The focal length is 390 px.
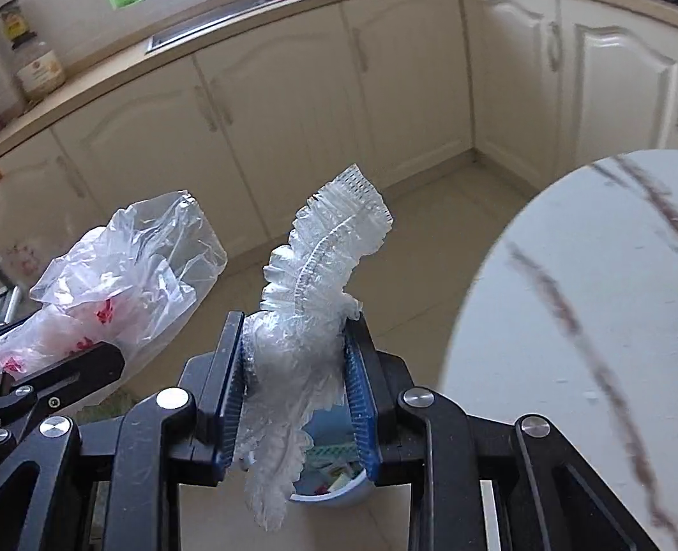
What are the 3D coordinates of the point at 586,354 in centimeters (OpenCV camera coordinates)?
(15.3, 5.3, 20.6)

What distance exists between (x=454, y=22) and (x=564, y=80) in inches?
16.12

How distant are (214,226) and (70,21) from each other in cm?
93.1

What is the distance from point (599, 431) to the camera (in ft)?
0.569

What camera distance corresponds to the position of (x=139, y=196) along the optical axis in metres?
0.951

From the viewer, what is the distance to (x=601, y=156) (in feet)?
2.697

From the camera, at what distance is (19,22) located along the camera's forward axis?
760mm

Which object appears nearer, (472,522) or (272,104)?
(472,522)

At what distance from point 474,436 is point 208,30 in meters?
0.968

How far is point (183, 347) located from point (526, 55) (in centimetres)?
130.3

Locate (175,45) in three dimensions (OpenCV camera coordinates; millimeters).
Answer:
(-371, -530, 743)

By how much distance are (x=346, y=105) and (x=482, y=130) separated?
0.530 m

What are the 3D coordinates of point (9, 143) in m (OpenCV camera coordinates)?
(-0.810, -0.301, 0.682)

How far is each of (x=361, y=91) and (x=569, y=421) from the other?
3.421ft

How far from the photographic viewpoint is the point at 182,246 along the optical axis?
178 mm

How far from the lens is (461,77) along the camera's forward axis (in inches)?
44.78

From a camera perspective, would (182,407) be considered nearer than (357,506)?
Yes

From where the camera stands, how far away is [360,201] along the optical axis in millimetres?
114

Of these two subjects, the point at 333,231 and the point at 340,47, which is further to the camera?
the point at 340,47

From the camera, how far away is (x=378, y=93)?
1059 mm

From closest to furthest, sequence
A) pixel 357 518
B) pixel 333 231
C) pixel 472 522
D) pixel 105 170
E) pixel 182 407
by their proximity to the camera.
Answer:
pixel 472 522 < pixel 182 407 < pixel 333 231 < pixel 357 518 < pixel 105 170

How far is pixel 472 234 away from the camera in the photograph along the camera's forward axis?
121.4 cm

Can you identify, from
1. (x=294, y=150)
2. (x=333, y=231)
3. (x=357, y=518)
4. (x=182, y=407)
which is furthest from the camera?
(x=294, y=150)
